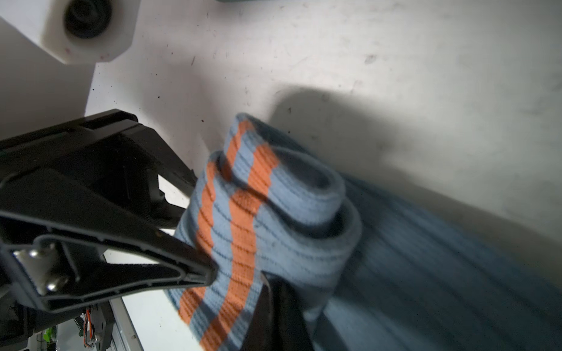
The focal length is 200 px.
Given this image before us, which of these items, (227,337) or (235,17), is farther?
(235,17)

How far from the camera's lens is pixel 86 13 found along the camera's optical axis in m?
0.07

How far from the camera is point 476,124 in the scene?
61 millimetres

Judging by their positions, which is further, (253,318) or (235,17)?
(235,17)

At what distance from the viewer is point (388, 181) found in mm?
77

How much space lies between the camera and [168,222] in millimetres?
139

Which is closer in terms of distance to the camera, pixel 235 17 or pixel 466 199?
pixel 466 199

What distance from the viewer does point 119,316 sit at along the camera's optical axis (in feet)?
0.89

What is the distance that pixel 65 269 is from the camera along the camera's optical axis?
9.3 centimetres

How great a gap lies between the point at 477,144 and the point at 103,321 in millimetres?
425

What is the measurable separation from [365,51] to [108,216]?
120 mm

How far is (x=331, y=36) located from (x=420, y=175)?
0.208 ft

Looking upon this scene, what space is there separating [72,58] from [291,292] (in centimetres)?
11.5

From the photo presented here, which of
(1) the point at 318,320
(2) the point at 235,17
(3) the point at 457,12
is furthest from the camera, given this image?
(2) the point at 235,17

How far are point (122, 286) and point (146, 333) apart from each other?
177 mm

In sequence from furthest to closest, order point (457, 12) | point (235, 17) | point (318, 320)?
point (235, 17)
point (318, 320)
point (457, 12)

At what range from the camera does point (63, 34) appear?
6.7 centimetres

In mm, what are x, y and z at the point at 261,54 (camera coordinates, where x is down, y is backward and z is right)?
(-61, -110, -11)

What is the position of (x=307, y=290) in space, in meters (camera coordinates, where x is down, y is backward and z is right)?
(0.039, -0.074, 0.009)

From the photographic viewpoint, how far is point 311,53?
92 millimetres

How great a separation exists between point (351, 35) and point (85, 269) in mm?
155

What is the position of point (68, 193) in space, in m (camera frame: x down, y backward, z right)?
(0.007, -0.079, -0.085)

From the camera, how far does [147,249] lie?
0.290ft
